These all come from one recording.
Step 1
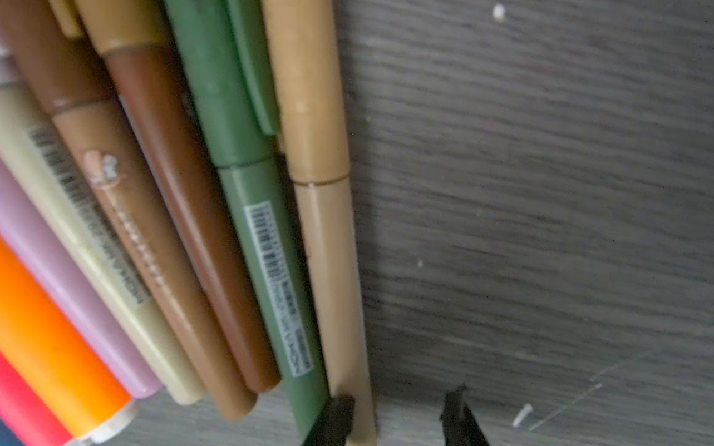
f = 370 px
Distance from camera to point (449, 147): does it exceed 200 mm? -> No
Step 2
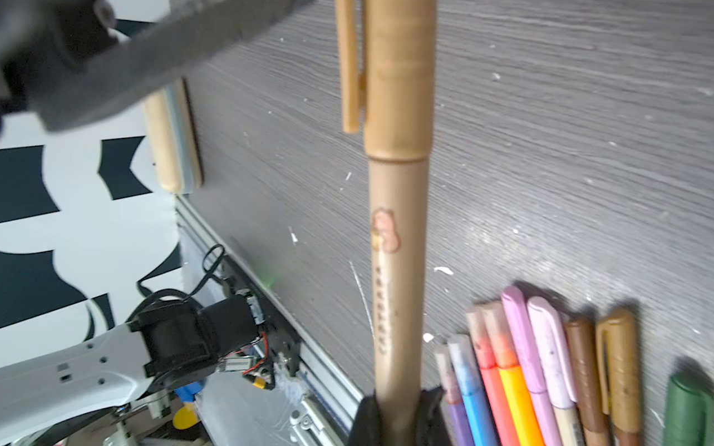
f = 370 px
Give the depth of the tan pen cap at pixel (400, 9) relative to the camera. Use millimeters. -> About 57 mm
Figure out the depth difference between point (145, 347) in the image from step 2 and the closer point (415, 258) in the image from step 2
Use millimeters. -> About 358 mm
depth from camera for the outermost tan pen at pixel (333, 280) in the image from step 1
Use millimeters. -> About 88 mm
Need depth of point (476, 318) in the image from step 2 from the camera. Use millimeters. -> About 236 mm
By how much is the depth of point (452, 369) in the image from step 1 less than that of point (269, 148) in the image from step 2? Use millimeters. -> 311 mm
